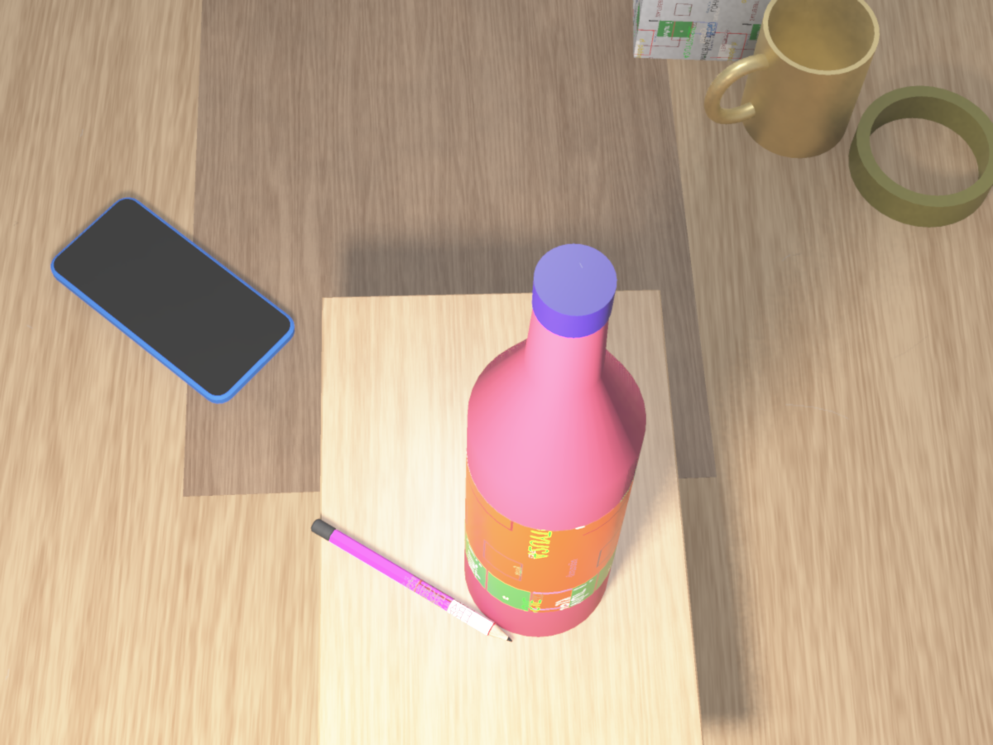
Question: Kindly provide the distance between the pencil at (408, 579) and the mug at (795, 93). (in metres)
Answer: 0.393 m

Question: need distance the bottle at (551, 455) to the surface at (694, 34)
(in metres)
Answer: 0.493 m

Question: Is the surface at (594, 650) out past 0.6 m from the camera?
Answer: yep

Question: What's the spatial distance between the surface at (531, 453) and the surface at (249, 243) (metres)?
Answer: 0.412 m

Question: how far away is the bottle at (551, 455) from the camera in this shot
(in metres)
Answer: 0.661 m

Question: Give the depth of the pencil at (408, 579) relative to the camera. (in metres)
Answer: 0.847 m

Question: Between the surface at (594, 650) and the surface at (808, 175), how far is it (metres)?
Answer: 0.376 m

